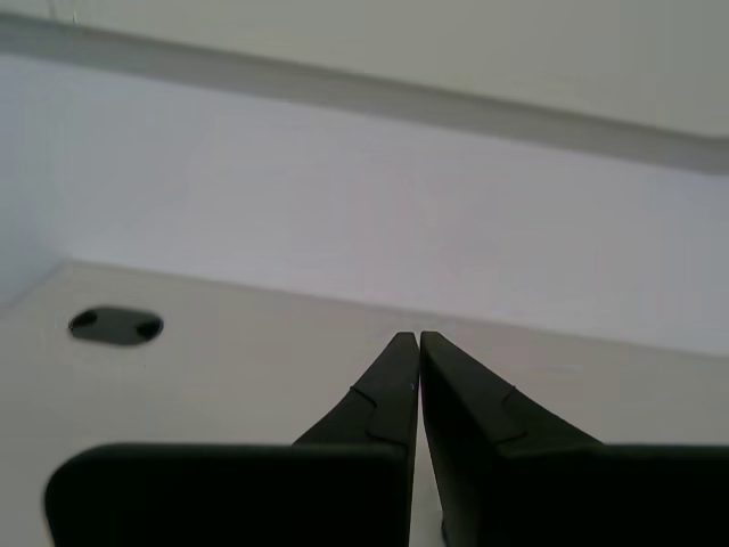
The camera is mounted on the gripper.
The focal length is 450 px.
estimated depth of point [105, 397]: 432 millimeters
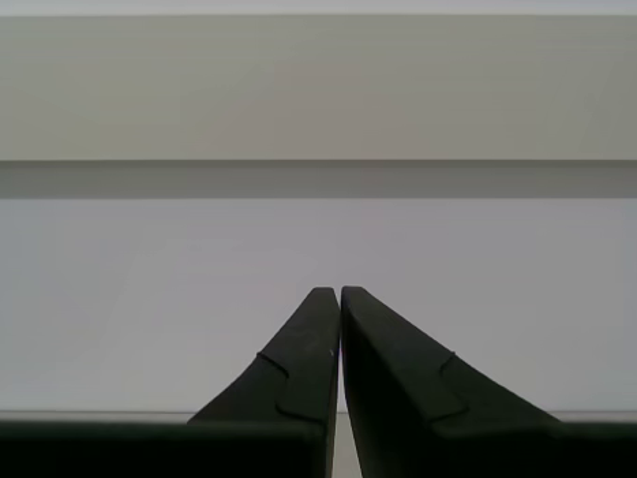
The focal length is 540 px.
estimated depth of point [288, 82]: 472 millimeters
